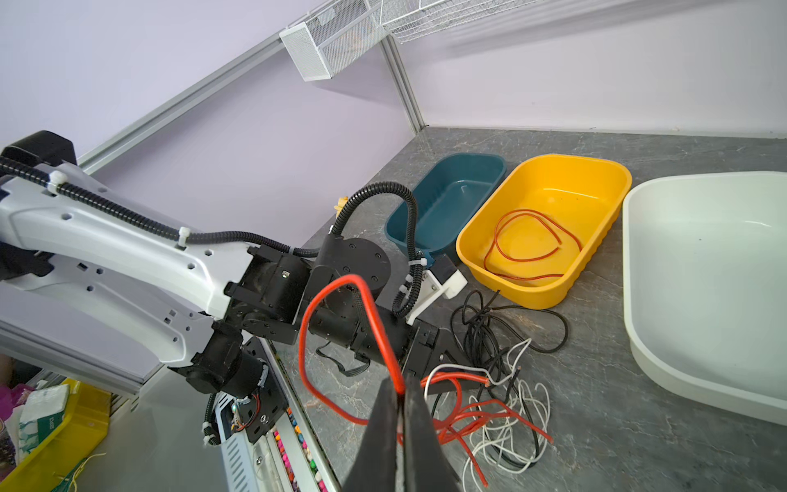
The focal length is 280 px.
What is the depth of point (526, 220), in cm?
47.6
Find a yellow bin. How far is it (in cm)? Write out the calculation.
Location: (575, 188)
Edge pixels: (497, 188), (594, 252)
Apparent span = √((594 − 497)² + (252 − 188)²) = 116 px
Physical span ≈ 17.6 cm
Depth = focal length × physical span / apparent span = 280 × 17.6 / 116 = 42.5 cm
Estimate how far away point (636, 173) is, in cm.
44.8
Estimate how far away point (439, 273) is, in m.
0.332
